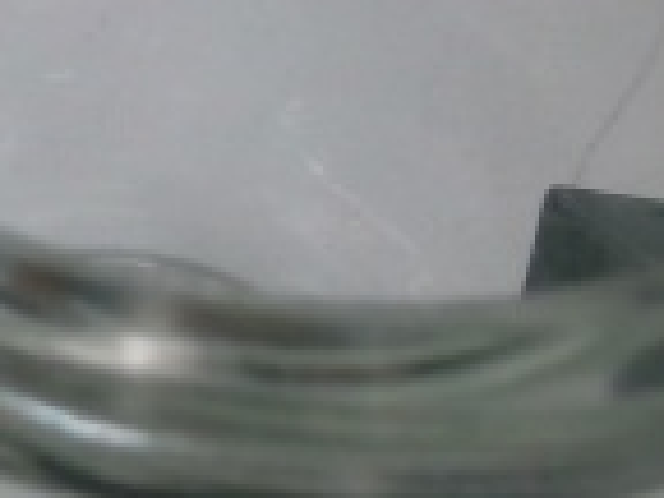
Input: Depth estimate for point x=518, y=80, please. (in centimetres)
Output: ~18.6 cm
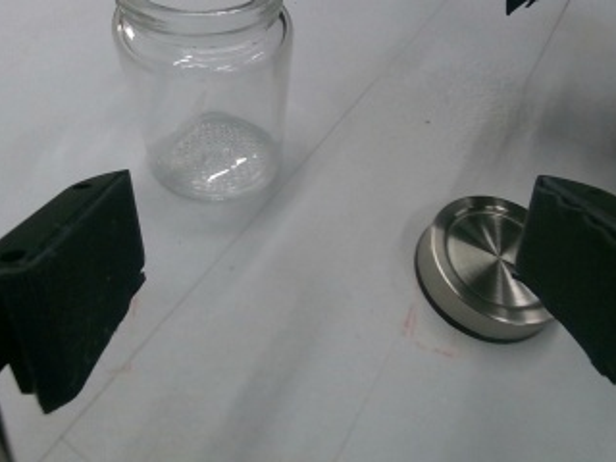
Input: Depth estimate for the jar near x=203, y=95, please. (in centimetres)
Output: ~17.6 cm
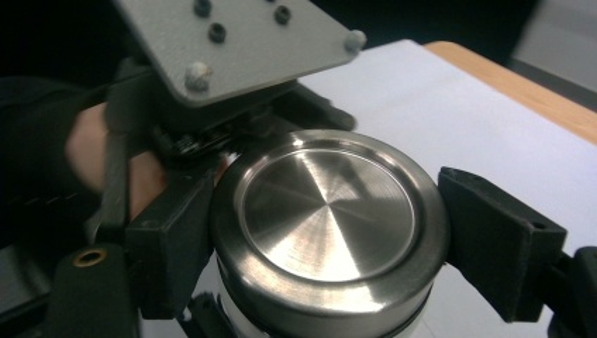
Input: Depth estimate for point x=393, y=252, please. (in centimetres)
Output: ~7.6 cm
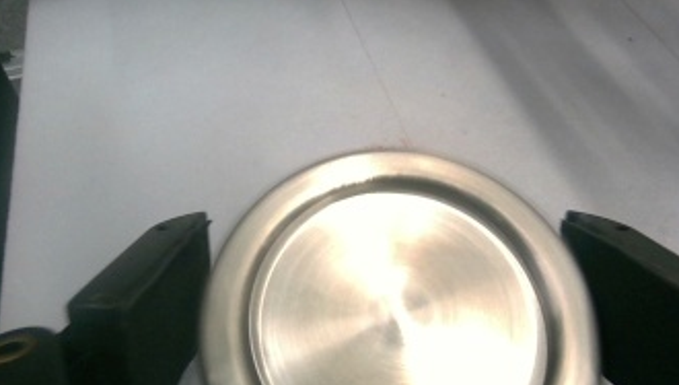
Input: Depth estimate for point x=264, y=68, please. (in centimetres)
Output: ~14.1 cm
